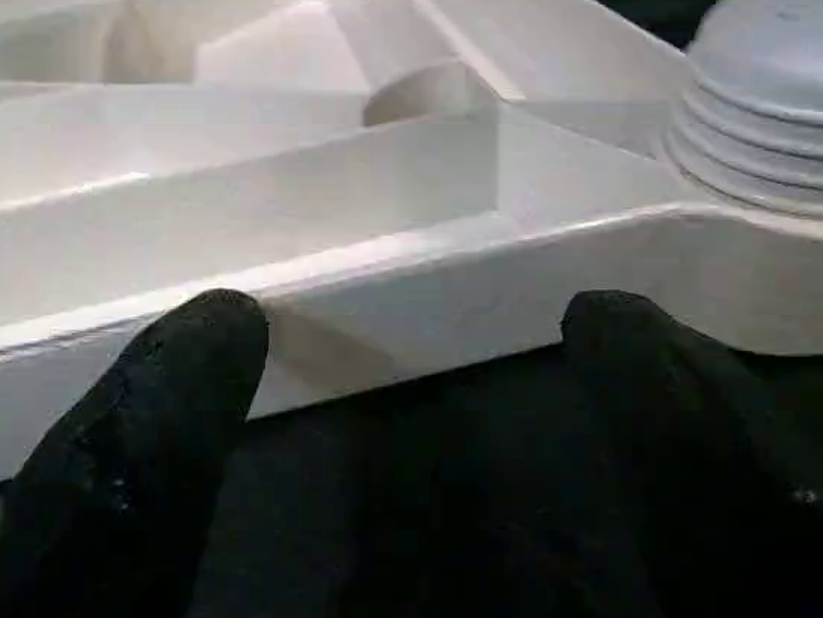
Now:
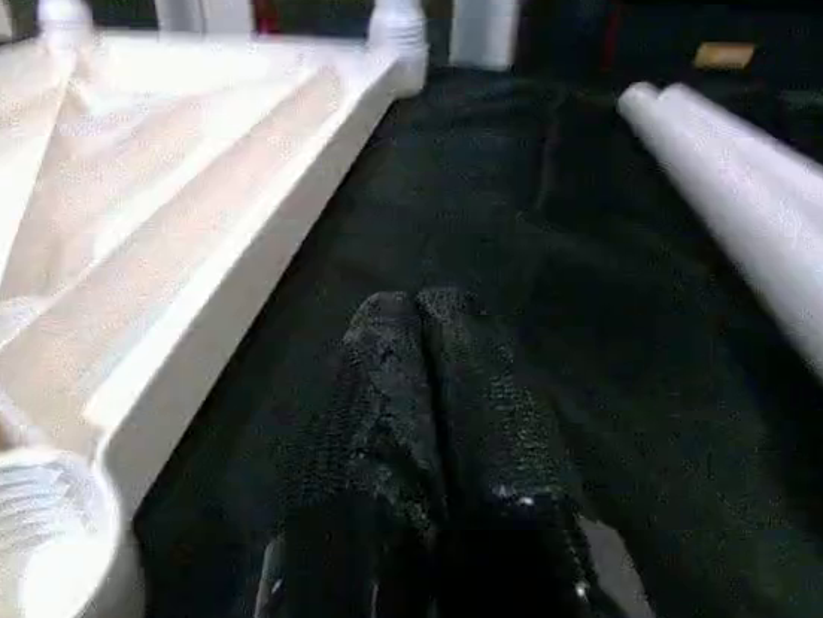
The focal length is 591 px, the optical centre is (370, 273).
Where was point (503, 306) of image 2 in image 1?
out of view
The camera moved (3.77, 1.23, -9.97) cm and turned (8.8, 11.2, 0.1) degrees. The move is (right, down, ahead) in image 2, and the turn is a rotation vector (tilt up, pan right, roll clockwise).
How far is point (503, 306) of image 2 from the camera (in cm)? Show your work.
Match in image 1: out of view, so can't triangulate
Depth by eye ≈ 26.7 cm
